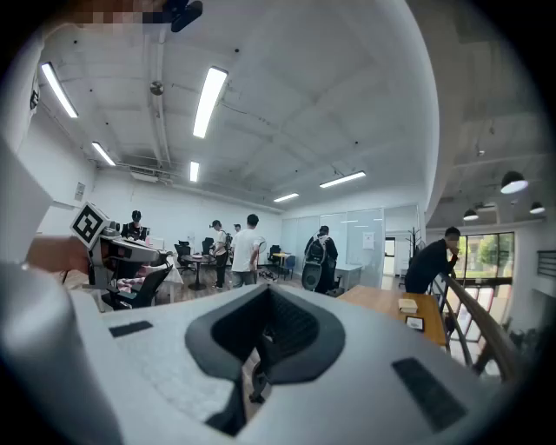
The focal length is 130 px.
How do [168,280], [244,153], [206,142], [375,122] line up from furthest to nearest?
[244,153], [206,142], [375,122], [168,280]

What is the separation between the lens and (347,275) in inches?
109.61

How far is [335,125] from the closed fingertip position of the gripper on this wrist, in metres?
3.350

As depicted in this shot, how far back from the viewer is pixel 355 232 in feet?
11.449

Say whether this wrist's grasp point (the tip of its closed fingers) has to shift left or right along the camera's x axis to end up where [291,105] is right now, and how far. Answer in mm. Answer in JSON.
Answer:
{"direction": "right", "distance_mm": 372}

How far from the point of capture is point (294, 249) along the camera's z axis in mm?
5513

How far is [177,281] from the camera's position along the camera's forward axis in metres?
1.519

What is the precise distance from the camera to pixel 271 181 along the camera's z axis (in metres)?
5.177

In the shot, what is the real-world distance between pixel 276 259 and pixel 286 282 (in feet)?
5.536

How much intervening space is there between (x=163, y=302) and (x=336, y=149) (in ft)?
16.500

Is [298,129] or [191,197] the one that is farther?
[191,197]

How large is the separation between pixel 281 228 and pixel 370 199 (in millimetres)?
4170

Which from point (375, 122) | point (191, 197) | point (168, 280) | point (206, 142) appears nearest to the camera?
point (168, 280)

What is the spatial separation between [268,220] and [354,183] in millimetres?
3941

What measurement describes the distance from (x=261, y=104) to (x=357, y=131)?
216.1 centimetres

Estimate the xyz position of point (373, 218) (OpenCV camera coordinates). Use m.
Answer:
(2.822, -0.079, 3.138)

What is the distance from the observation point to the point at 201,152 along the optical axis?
3.330 m

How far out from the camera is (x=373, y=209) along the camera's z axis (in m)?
3.150

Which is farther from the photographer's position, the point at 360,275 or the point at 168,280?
the point at 360,275

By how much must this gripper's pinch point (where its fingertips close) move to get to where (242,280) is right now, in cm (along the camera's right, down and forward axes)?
(-49.9, 95.5, 199.4)

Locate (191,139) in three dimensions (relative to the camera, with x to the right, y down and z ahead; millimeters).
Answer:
(-2099, -2131, 2753)

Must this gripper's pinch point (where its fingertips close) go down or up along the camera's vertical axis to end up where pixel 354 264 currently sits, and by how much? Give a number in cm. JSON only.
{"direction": "down", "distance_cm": 120.9}

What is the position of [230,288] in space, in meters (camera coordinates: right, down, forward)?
(-1.040, 1.663, 2.975)

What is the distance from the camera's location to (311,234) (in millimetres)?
4864

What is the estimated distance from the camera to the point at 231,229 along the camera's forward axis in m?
5.179

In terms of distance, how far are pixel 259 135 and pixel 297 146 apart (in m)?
1.040

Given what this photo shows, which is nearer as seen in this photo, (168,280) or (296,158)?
(168,280)
